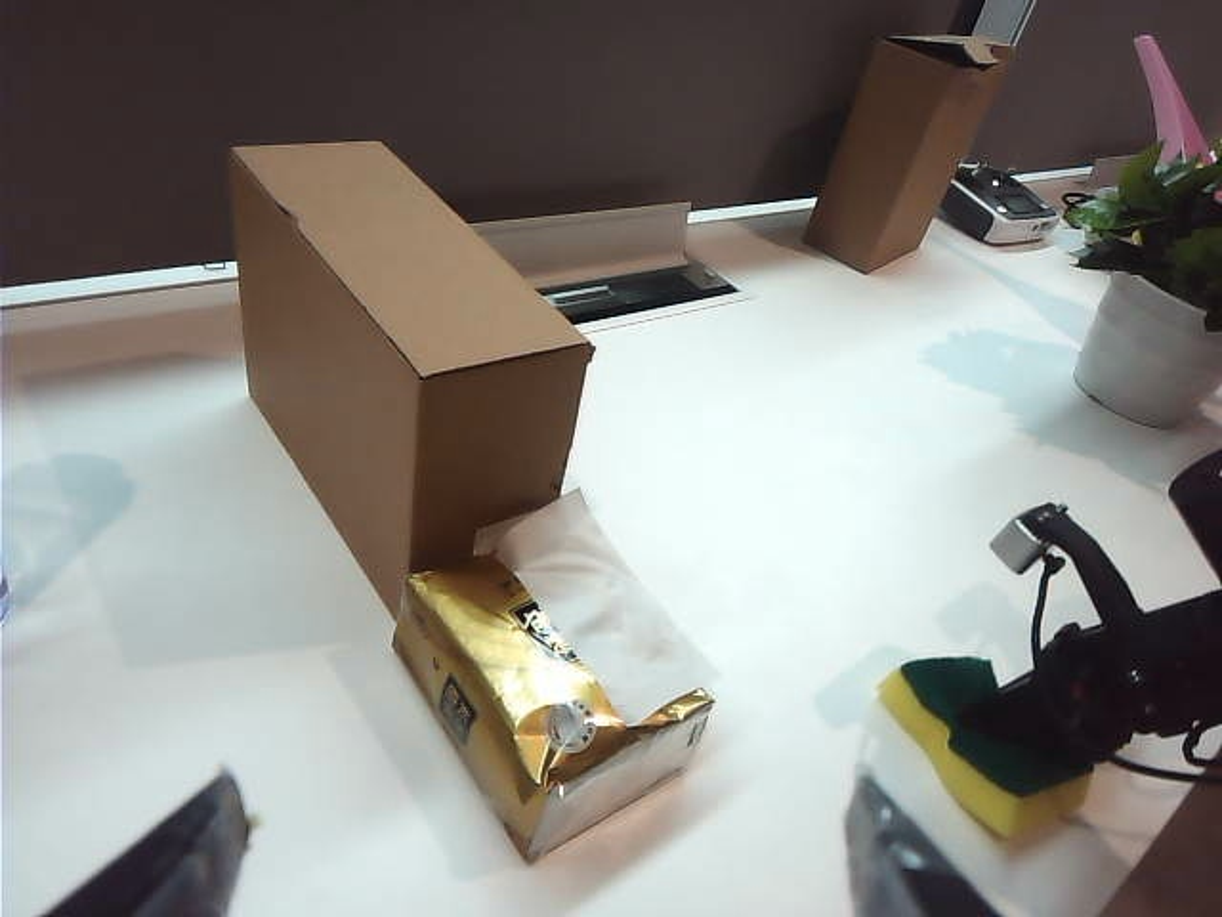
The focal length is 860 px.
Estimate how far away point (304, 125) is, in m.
0.651
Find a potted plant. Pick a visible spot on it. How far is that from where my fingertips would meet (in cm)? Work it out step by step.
Where the fingertips would meet: at (542, 808), depth ≈ 9.5 cm
Potted plant: at (1158, 287), depth ≈ 80.8 cm
Forward = object depth - fingertip depth = 80.8 - 9.5 = 71.3 cm
Right of the fingertips ≈ 50.1 cm
Down from the fingertips ≈ -19.9 cm
Distance = sqrt(forward^2 + right^2 + down^2) = sqrt(71.3^2 + 50.1^2 + (-19.9)^2) = 89.4 cm
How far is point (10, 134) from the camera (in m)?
0.538
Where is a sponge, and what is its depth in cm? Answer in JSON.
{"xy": [967, 757], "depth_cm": 47.3}
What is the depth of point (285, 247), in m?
0.456
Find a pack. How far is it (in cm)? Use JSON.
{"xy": [556, 709], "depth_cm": 38.2}
